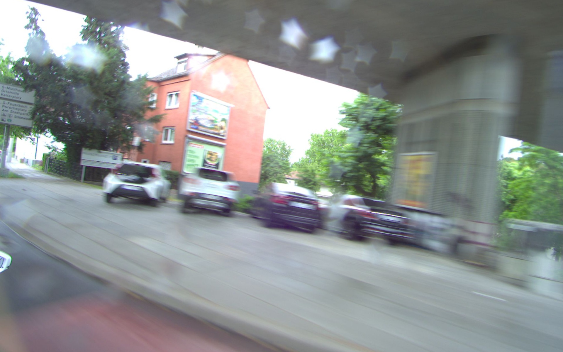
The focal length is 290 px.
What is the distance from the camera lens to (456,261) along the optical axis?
27.1 feet

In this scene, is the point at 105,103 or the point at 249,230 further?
the point at 105,103

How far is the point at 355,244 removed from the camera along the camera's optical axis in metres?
8.84

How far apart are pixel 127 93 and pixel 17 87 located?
23.2ft

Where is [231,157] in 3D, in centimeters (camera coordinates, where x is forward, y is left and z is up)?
(2595, 463, 229)

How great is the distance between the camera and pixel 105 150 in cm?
1863

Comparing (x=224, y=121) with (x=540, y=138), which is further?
(x=224, y=121)

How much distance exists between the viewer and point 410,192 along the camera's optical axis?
10.2 metres

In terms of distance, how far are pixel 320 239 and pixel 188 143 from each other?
1690 centimetres

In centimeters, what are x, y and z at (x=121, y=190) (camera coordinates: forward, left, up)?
(961, 536, -20)

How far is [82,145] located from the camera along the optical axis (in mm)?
19247

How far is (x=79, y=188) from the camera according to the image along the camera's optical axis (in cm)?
1379

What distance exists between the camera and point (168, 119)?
2400cm

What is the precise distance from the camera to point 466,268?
7.40 meters

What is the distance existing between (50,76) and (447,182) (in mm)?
19719

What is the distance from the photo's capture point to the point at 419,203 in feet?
31.7

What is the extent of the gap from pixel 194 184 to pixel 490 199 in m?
8.91

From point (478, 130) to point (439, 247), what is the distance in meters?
3.48

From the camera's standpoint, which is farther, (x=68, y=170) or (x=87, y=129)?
(x=68, y=170)

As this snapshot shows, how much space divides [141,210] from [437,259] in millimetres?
8947

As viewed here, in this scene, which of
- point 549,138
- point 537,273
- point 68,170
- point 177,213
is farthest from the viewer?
point 68,170

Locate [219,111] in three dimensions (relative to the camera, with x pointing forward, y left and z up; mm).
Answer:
(24450, 5313, 5893)

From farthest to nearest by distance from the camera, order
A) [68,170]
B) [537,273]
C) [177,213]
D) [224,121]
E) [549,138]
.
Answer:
[224,121], [68,170], [549,138], [177,213], [537,273]
